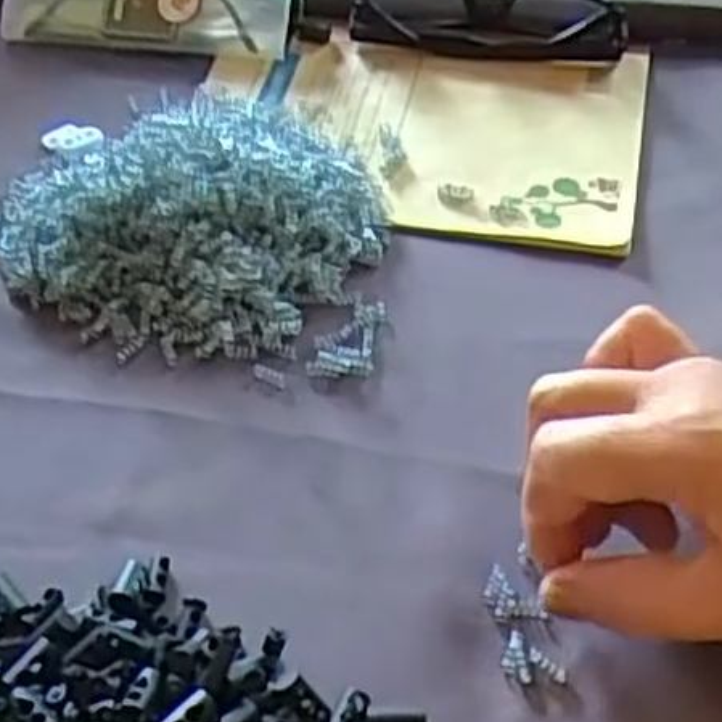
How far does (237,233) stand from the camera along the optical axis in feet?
1.541

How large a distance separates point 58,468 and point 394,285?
0.506ft

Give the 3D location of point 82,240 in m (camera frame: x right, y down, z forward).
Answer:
(-0.114, -0.050, 0.471)

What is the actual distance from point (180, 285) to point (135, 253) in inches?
0.96

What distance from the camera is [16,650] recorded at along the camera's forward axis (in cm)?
36.0

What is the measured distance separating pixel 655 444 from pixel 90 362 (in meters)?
0.229

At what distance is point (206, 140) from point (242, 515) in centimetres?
17.3

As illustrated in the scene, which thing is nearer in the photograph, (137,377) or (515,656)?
(515,656)

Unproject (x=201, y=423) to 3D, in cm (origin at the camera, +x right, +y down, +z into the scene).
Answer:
(-6.0, 2.3, 43.1)

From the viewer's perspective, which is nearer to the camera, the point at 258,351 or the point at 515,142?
the point at 258,351

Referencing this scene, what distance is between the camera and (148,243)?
0.469m

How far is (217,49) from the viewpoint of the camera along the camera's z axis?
58.4cm

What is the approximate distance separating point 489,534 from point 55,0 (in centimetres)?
37.7

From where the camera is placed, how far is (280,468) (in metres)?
0.419

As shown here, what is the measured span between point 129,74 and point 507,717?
0.376 m

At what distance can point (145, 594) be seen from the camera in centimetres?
38.0

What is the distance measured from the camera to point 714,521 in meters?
0.328

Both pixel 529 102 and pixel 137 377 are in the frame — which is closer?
pixel 137 377

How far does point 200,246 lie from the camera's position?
0.467m

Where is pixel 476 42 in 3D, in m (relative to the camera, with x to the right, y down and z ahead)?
(0.057, -0.158, 0.577)

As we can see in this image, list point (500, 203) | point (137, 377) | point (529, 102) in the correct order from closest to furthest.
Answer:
point (137, 377)
point (500, 203)
point (529, 102)

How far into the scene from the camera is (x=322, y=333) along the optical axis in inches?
17.91

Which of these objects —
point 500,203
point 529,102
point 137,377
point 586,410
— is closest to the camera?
point 586,410
